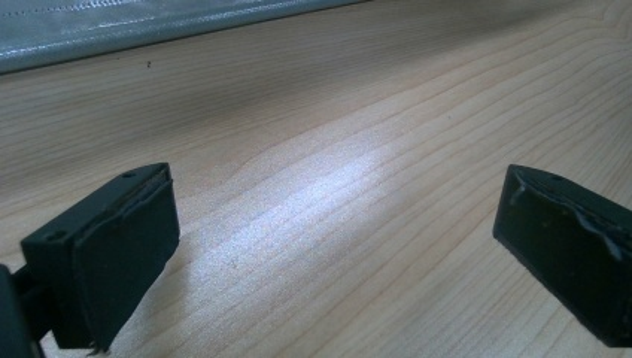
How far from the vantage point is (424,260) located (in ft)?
0.422

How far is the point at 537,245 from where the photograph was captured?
0.251 feet

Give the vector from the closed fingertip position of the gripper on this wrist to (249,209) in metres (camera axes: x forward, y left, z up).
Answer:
(0.015, 0.030, -0.016)

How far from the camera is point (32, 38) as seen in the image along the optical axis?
0.131 m

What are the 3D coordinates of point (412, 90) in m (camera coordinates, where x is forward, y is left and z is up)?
(0.177, -0.053, 0.049)

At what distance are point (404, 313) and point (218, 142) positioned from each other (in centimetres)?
9.8

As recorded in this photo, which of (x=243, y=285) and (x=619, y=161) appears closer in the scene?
(x=243, y=285)

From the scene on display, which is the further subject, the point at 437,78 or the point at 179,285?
the point at 437,78

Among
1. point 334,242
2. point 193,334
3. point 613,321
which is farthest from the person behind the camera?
point 334,242

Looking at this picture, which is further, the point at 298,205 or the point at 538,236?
the point at 298,205

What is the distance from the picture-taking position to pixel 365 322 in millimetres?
112

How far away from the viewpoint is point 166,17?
6.15 inches

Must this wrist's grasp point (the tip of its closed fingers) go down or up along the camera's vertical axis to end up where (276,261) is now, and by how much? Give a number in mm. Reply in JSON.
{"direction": "down", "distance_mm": 34}

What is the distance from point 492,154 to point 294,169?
0.106 m

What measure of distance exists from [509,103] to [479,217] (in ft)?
0.289

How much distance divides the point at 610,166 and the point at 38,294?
0.254 metres

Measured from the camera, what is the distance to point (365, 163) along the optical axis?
0.478 feet

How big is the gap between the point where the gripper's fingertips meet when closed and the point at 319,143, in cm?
3.9

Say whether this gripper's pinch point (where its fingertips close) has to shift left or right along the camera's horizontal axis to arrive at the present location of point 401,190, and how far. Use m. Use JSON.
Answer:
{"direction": "right", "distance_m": 0.033}

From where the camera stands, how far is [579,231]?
66mm

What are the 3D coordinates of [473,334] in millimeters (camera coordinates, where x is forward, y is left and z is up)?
(118, -58, -57)

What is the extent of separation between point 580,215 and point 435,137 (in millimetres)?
102

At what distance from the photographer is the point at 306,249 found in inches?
4.71

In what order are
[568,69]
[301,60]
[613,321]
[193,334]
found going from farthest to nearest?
[568,69] > [301,60] > [193,334] > [613,321]

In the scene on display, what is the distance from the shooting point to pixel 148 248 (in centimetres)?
7.5

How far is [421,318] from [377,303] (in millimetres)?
17

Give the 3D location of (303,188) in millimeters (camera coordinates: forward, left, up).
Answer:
(132, 5, -4)
